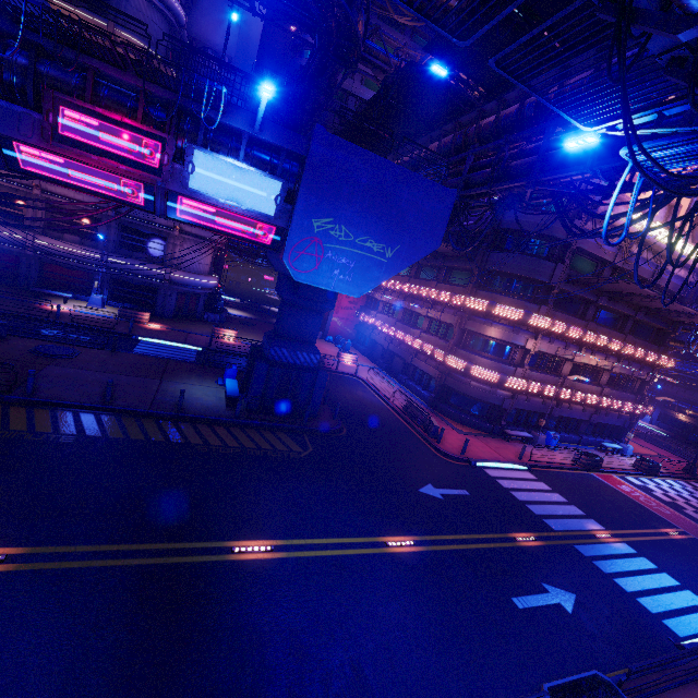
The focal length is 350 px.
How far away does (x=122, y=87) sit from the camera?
1277cm

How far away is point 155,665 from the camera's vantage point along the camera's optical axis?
22.5 feet

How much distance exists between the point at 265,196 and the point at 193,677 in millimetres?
14405

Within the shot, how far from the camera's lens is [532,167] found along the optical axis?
14547mm

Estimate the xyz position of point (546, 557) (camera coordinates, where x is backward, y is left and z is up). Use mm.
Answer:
(-13805, -7830, -8261)

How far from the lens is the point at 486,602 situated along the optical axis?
10742 millimetres

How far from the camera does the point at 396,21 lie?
1791 inches

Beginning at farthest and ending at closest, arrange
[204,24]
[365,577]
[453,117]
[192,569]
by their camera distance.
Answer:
[204,24] > [453,117] > [365,577] > [192,569]

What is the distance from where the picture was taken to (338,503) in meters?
13.4

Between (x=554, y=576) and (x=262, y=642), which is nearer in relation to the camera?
(x=262, y=642)

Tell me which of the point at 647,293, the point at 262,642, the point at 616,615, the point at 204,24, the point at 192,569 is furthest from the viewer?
the point at 204,24

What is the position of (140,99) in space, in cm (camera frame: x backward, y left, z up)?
(-1208, 723, 862)

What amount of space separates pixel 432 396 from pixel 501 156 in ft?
57.3

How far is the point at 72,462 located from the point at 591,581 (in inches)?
748

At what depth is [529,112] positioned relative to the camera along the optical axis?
15.6m

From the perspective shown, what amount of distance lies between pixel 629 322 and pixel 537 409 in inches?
442

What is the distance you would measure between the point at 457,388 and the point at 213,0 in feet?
152

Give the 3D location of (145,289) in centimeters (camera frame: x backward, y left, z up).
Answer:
(-3206, 1869, 546)

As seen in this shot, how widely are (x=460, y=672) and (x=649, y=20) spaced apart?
12.2 meters

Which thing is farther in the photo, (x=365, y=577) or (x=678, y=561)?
(x=678, y=561)

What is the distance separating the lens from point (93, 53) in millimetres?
11273

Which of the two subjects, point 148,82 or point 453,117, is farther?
point 453,117

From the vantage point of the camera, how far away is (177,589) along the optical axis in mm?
8422
